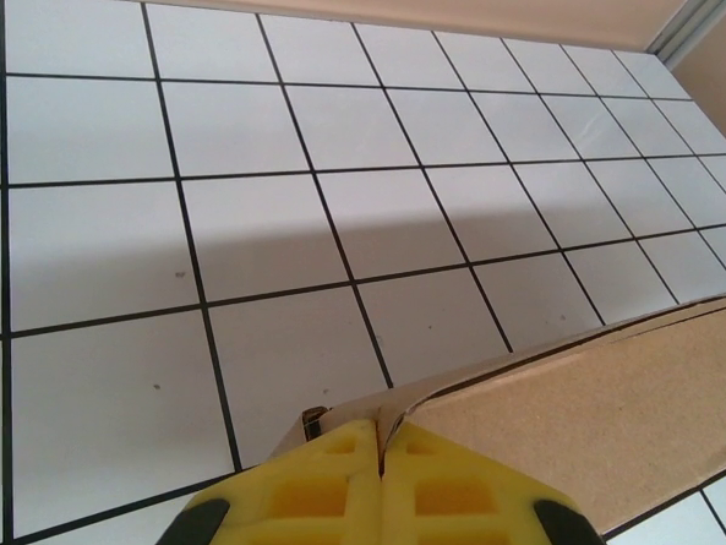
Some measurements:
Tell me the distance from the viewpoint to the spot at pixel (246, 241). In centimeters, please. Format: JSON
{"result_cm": 32.6}
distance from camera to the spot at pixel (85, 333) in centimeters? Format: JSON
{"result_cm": 26.5}
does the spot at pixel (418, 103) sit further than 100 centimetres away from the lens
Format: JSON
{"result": false}
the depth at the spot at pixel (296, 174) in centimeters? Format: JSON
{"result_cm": 37.0}
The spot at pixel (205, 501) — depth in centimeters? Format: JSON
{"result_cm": 6.4}
